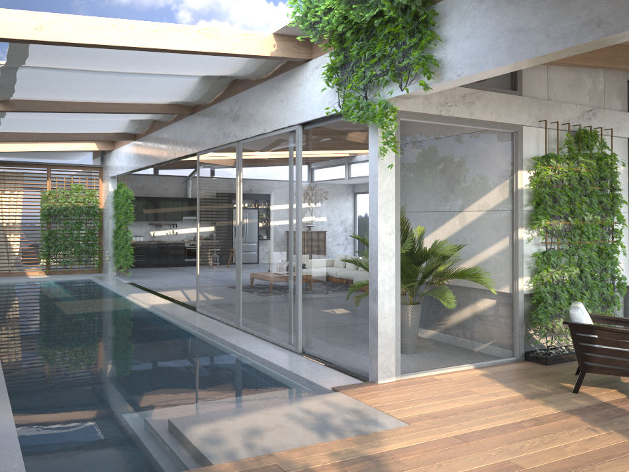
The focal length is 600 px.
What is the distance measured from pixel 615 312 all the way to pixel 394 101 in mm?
4377

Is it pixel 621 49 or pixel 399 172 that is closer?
pixel 399 172

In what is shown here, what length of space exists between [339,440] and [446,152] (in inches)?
129

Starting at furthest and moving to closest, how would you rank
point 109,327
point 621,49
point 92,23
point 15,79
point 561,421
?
point 109,327
point 15,79
point 621,49
point 92,23
point 561,421

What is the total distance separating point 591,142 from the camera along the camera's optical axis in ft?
23.1

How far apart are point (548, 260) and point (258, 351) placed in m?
3.55

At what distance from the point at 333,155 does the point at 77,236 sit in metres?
12.5

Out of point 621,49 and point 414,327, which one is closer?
point 414,327

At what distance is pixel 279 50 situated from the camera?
6666 millimetres

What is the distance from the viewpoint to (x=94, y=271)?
57.2ft

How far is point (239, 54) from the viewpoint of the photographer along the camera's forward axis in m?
6.46

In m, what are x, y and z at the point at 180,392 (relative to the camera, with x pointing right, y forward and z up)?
(-1.29, 5.79, -1.50)

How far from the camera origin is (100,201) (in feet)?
57.3

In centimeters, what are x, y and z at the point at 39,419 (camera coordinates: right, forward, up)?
(-227, 497, -152)

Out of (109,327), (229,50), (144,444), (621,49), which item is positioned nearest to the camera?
(144,444)

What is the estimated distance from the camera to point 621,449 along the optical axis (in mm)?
4222

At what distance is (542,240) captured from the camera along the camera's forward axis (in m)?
6.85

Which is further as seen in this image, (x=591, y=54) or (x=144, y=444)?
(x=591, y=54)

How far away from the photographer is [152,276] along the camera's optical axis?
16.5 meters

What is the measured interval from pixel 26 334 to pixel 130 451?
509 centimetres

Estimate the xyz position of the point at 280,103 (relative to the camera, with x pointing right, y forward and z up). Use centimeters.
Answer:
(-43, 755, 166)

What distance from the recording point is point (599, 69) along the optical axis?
24.7 ft

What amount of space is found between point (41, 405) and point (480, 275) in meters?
4.52
